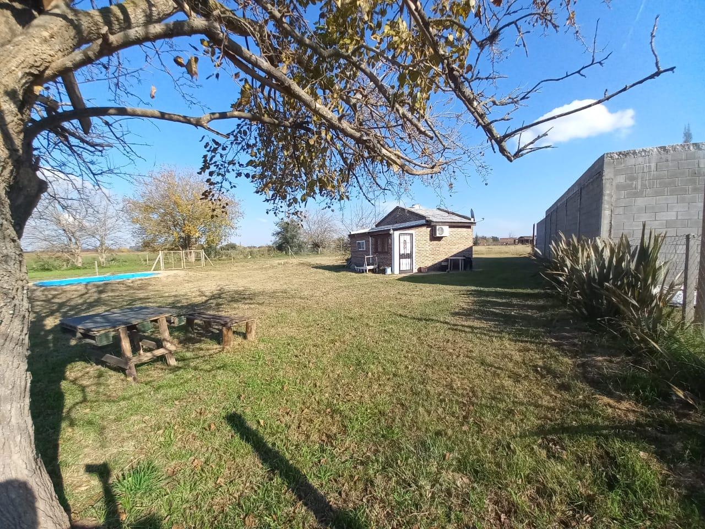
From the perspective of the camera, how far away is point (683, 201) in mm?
6539

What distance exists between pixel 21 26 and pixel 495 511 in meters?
4.52

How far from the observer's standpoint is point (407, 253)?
60.1ft

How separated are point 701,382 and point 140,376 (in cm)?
709

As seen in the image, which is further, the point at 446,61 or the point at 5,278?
the point at 446,61

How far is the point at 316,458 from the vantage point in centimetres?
265

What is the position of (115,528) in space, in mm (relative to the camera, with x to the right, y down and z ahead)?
(-1667, 1861, 2043)

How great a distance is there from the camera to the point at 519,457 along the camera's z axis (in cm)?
245

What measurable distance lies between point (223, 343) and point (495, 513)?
505 centimetres

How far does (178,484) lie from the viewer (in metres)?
2.42

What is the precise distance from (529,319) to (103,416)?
7.68m

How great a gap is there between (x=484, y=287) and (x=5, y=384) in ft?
40.2

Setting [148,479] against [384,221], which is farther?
[384,221]

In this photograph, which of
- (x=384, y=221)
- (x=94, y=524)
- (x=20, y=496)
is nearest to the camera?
(x=20, y=496)

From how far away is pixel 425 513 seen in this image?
2.04 metres

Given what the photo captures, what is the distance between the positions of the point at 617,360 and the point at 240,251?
39.6 meters

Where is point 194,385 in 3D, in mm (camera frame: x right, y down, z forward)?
(-2266, 1736, 4164)

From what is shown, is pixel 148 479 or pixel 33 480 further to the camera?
pixel 148 479

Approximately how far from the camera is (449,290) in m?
11.3

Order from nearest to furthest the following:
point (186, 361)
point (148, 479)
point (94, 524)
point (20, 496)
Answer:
point (20, 496), point (94, 524), point (148, 479), point (186, 361)

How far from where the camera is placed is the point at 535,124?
6.73 feet

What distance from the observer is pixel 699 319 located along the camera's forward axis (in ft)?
12.5

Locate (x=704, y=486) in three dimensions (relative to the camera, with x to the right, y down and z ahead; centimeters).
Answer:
(245, 155, 202)
